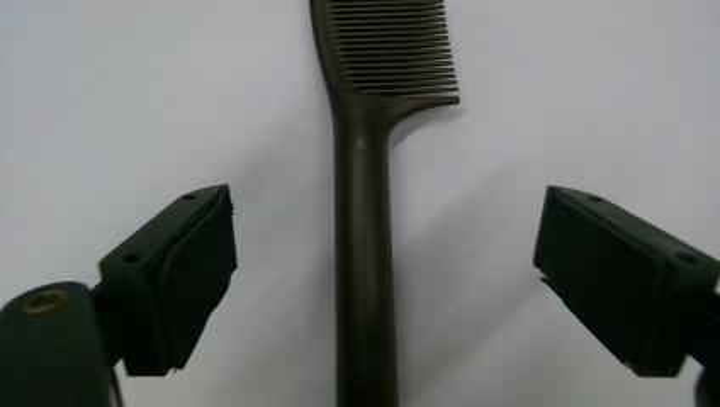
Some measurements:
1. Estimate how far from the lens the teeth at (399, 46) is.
Seen from the camera, the teeth at (399, 46) lies at a depth of 12.6 cm.
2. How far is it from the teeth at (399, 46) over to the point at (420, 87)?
A straight line from the teeth at (399, 46) to the point at (420, 87) would be 1.5 cm long.
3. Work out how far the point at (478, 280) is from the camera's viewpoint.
The point at (478, 280) lies at roughly 12.2 cm from the camera.
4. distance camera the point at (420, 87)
The estimated depth of the point at (420, 87) from the camera is 13.0 cm.
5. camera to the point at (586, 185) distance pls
As far as I can tell, the point at (586, 185) is 12.4 cm from the camera.
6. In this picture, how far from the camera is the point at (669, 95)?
The depth at the point at (669, 95) is 12.6 cm.
